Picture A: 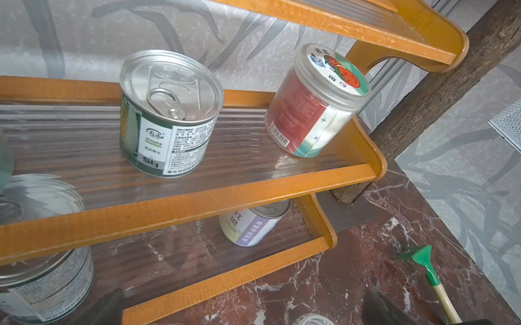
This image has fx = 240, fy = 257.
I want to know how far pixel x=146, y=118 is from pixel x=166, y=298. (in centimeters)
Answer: My estimate is 20.1 cm.
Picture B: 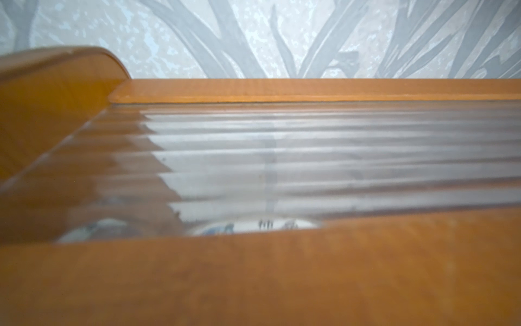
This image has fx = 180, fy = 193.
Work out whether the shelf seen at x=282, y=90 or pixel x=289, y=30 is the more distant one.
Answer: Pixel x=289, y=30, I'd say.
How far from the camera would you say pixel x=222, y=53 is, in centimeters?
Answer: Roughly 25.1 cm from the viewpoint.
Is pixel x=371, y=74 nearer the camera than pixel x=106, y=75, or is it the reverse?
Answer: Looks like pixel x=106, y=75.
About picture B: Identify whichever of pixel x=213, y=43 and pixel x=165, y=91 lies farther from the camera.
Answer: It would be pixel x=213, y=43.
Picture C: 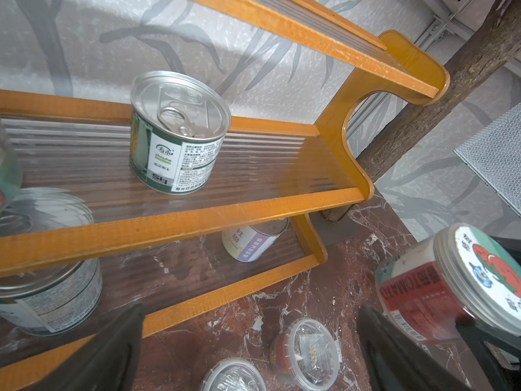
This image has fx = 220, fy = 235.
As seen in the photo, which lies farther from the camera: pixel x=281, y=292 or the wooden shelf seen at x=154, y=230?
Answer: Pixel x=281, y=292 is further away.
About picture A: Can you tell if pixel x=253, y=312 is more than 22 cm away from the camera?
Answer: yes
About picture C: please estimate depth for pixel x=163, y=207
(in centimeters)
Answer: Roughly 17.9 cm from the viewpoint.
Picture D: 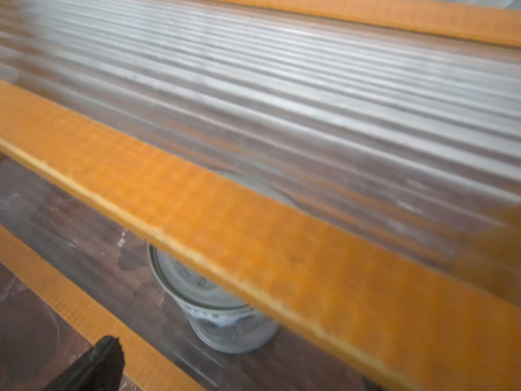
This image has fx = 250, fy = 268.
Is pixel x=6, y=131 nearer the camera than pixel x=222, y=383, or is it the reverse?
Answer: Pixel x=6, y=131, by the look of it.
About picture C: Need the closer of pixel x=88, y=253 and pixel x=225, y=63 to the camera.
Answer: That's pixel x=88, y=253.
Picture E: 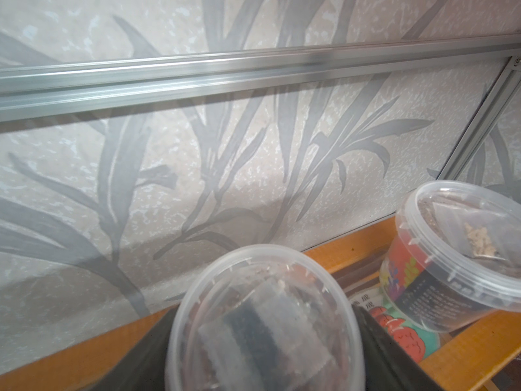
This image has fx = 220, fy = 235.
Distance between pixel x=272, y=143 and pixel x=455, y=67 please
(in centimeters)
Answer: The distance is about 38.6 cm.
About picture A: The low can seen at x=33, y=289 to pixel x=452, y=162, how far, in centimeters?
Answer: It comes to 84.5 cm.
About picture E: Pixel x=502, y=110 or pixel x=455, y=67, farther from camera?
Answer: Probably pixel x=502, y=110.
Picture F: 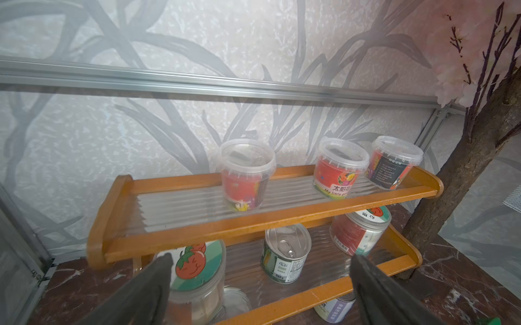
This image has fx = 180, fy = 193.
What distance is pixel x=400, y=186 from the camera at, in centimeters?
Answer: Close to 31.8 cm.
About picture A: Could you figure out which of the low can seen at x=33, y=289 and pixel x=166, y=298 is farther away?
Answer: That would be pixel x=166, y=298.
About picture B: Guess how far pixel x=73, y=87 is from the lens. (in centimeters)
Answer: Estimated at 6.6 cm.
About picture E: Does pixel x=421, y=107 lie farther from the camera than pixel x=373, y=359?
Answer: yes
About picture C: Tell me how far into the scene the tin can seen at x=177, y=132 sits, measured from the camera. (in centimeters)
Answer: Around 14.8 cm.
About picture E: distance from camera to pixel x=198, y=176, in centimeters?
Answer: Maybe 31.7 cm.
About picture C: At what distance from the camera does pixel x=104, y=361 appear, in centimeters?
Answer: 6.9 cm from the camera.
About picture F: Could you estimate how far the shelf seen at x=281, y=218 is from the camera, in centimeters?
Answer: The camera is 21.7 cm from the shelf seen at x=281, y=218.
